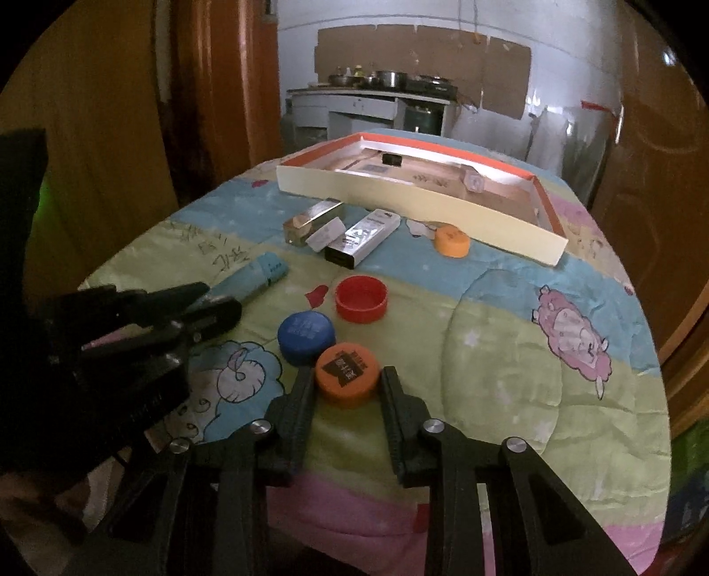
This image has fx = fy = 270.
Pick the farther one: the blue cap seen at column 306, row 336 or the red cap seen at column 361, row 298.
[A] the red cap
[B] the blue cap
[A]
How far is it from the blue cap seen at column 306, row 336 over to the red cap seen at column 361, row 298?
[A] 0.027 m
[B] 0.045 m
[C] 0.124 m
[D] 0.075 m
[B]
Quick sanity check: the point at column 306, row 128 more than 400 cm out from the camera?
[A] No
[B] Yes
[A]
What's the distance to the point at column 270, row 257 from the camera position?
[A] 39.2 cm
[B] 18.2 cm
[B]
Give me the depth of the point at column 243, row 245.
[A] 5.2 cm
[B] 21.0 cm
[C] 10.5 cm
[B]
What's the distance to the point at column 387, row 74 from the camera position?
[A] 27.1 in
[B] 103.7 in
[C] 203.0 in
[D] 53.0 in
[D]
